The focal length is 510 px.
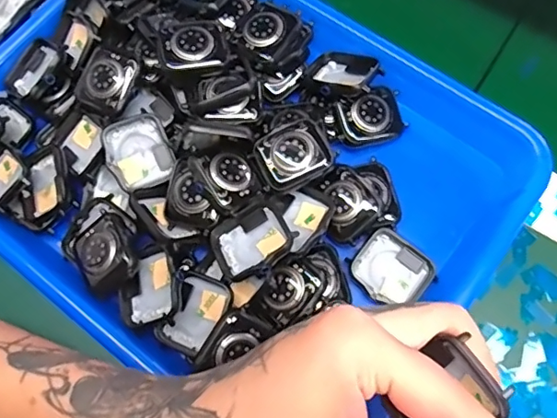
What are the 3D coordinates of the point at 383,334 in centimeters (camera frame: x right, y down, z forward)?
(3.6, 4.3, 17.6)

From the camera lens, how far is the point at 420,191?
1.085 feet

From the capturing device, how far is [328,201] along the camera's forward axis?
29.9 centimetres

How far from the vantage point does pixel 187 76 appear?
31.6 cm

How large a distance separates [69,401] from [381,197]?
20.1 cm

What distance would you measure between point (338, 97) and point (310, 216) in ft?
0.262

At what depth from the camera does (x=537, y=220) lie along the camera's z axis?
1.046ft

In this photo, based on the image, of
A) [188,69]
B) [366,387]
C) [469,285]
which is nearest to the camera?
[366,387]

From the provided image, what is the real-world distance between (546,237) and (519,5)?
2.125 feet

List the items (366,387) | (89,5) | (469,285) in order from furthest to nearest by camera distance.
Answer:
(89,5) → (469,285) → (366,387)

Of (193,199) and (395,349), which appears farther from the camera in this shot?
(193,199)

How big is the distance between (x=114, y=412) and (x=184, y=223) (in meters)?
0.130

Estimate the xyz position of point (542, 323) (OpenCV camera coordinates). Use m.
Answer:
(0.153, 0.066, 0.300)

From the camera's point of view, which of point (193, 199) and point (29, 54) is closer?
point (193, 199)

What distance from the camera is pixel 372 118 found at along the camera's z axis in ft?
1.062

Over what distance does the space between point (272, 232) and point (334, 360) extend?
0.127 m

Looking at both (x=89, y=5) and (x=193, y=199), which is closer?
(x=193, y=199)

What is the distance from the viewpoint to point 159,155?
0.320 metres

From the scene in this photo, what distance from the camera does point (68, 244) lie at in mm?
310

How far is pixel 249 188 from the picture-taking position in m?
0.299

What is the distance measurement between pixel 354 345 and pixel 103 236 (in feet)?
0.596

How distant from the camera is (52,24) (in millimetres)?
350

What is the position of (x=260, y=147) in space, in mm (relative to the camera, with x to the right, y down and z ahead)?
(-11, -36, 305)
